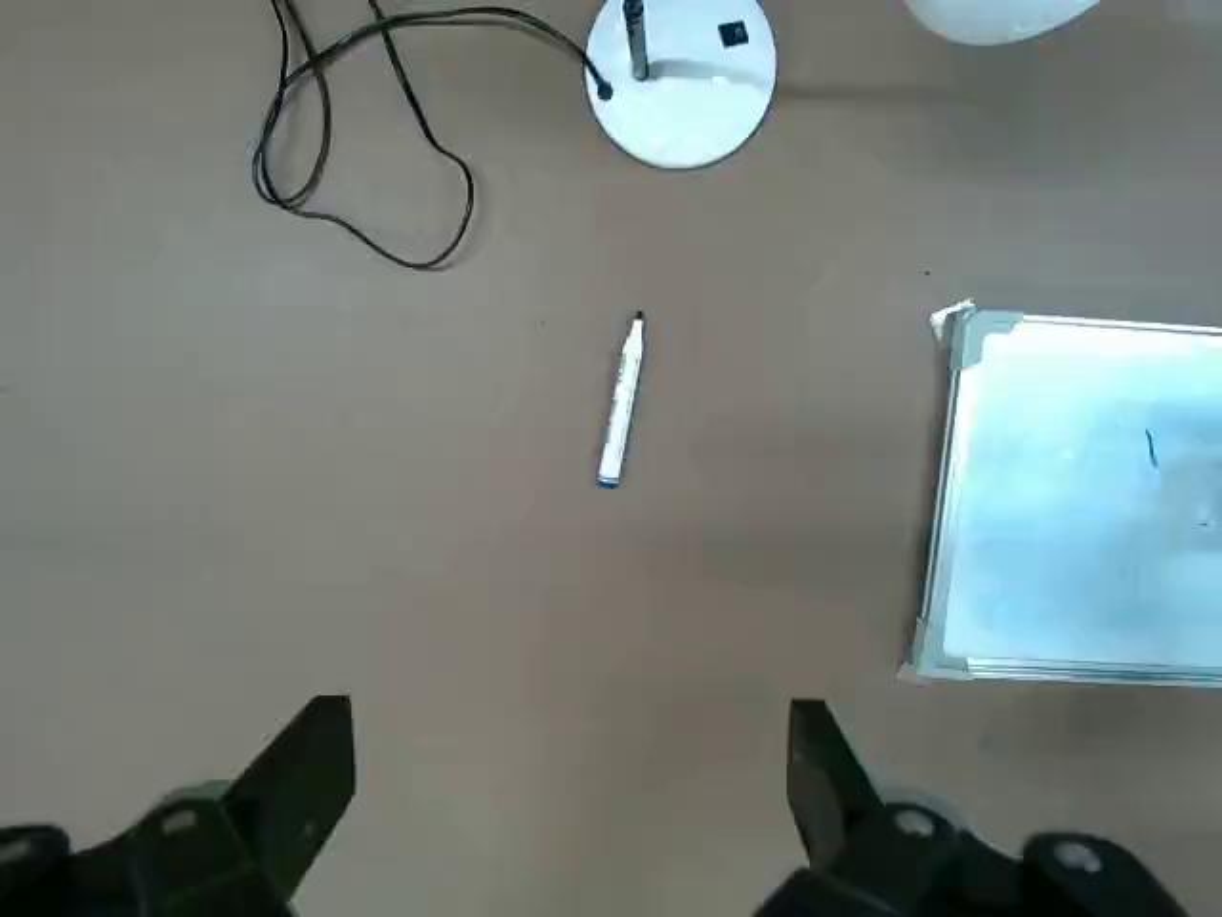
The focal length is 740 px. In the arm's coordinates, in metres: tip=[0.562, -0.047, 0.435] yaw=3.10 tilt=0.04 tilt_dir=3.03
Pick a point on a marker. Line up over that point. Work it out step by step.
Marker: pixel (619, 404)
Spot straight below the gripper: (593, 462)
Error right in the image: about 0.021 m
Error up in the image: about 0.047 m
Image right, in the arm's axes = (cos(yaw), sin(yaw)) = (cos(3.10), sin(3.10)) = (-0.999, 0.042)
Image up, in the arm's axes = (-sin(yaw), cos(yaw)) = (-0.042, -0.999)
Move = error right * image right + error up * image up = 0.021 * (-0.999, 0.042) + 0.047 * (-0.042, -0.999) = (-0.023, -0.046) m
Target = tip + move = (0.562, -0.047) + (-0.023, -0.046) = (0.539, -0.093) m
Distance to move = sqrt((-0.023)^2 + (-0.046)^2) = 0.051 m
Lined up to begin with (within 0.02 m)? 0.051 >= 0.02, so no
